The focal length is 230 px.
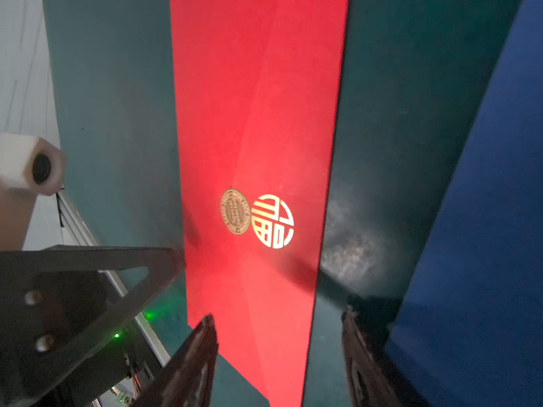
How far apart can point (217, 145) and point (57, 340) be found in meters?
0.12

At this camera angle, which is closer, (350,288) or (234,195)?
(350,288)

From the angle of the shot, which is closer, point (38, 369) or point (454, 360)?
point (454, 360)

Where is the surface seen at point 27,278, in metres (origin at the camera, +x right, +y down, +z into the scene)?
(-0.109, 0.031, 0.103)

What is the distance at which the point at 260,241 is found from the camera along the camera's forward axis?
120 millimetres

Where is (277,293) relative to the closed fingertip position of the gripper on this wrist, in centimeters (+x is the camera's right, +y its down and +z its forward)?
(0.2, -0.5, 2.5)

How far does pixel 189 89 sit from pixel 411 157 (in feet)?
0.39

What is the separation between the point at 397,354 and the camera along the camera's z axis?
0.09 meters

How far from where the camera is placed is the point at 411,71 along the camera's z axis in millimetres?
68

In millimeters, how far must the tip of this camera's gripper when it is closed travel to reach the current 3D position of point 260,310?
37

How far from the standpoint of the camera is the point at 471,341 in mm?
72

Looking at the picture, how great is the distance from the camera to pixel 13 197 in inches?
4.99

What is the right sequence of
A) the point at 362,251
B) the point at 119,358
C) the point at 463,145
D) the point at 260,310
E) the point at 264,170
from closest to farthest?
the point at 463,145, the point at 362,251, the point at 264,170, the point at 260,310, the point at 119,358

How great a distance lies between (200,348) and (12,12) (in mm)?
432

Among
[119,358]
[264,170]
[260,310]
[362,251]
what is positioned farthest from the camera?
[119,358]

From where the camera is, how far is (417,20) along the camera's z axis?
65 millimetres

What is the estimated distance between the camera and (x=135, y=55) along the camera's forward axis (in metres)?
0.16

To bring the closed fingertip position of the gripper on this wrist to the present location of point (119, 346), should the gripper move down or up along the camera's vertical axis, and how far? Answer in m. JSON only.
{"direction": "down", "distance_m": 0.104}

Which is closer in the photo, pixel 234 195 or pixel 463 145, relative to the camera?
pixel 463 145

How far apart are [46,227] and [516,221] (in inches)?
23.43

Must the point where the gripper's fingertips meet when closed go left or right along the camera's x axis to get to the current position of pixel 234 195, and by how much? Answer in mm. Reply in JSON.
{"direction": "left", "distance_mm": 21}

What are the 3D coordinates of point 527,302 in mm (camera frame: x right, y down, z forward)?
(70, 25, 62)

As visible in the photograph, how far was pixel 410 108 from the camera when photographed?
0.230 feet

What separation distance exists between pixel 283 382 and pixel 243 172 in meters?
0.11

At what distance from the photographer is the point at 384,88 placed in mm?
73

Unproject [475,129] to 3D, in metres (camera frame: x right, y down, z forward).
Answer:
(0.056, -0.019, 0.062)

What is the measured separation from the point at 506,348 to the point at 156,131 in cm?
20.2
